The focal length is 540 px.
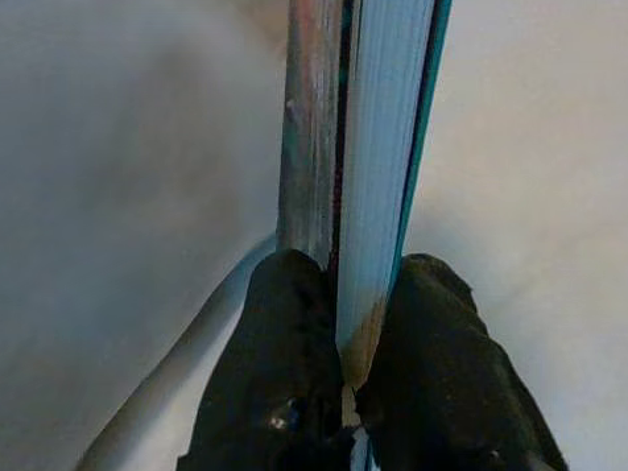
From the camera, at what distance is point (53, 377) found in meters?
0.240

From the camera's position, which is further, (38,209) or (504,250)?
(504,250)

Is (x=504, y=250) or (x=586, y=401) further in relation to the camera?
(x=504, y=250)

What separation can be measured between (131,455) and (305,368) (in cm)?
27.3

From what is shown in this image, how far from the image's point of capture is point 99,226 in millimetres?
260

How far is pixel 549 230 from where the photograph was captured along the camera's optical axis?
33.1cm

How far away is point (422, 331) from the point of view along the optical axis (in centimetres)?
6.9

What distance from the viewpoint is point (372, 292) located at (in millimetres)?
73

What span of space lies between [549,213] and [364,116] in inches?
12.23

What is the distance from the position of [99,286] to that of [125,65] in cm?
12.9

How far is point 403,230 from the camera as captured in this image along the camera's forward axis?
71 mm

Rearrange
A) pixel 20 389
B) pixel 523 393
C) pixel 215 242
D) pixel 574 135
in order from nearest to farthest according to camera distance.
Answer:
pixel 523 393
pixel 20 389
pixel 215 242
pixel 574 135

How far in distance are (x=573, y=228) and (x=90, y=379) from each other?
0.284 metres

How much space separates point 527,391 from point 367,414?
0.077 ft

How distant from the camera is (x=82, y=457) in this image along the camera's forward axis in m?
0.263

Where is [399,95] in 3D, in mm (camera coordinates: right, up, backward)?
(10, 16, -62)

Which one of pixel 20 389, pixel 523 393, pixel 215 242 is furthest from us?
pixel 215 242

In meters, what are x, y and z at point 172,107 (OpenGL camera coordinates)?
(-0.080, 0.073, -0.301)

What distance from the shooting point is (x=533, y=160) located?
37.3cm

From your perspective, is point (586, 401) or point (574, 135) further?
point (574, 135)

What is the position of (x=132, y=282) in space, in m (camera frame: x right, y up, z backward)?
(-0.091, -0.024, -0.267)

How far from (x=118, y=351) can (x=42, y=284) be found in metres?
0.049

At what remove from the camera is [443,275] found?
79 millimetres
